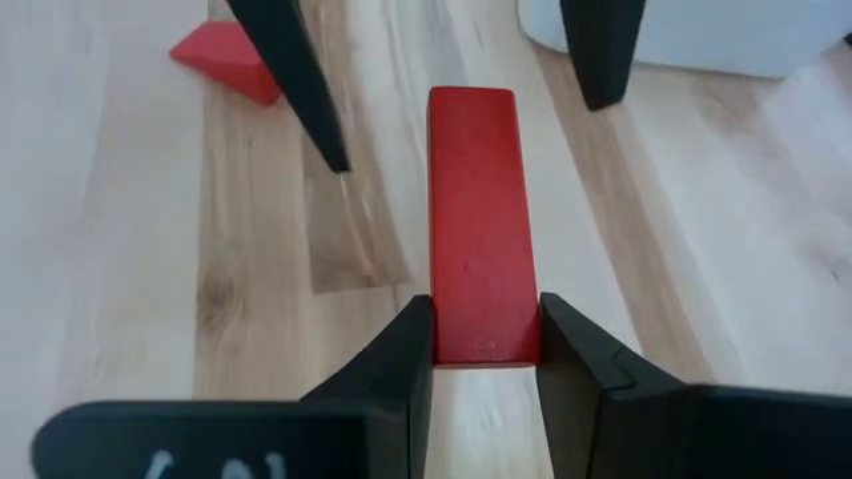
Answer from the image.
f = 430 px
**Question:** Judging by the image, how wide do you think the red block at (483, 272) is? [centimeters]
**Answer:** 2.4 centimeters wide.

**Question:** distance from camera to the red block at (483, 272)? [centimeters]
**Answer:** Maybe 10.1 centimeters.

